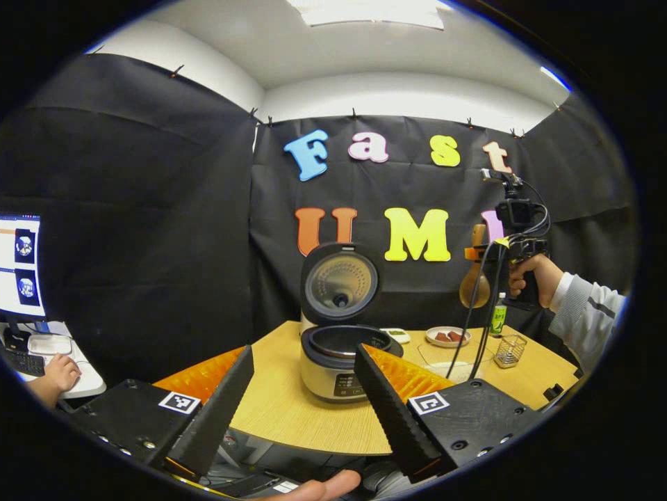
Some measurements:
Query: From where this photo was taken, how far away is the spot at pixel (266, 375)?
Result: ~18.1 in
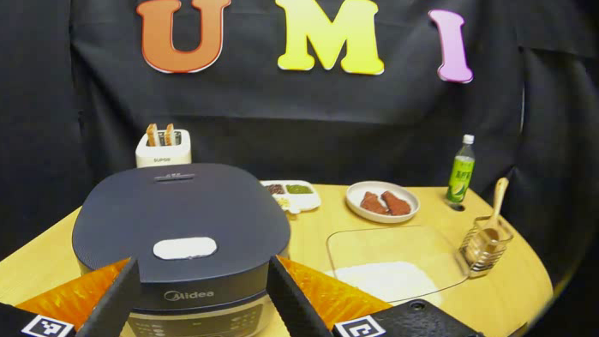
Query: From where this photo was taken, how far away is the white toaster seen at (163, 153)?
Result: ~18.9 in
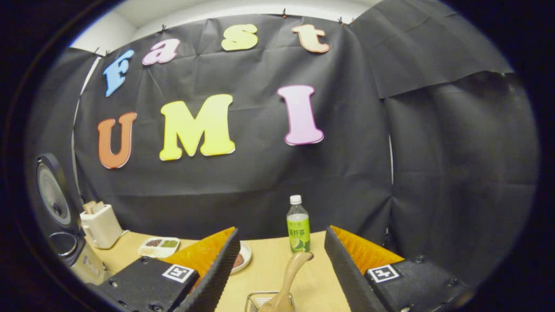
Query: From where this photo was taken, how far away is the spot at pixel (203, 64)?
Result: ~28.6 in
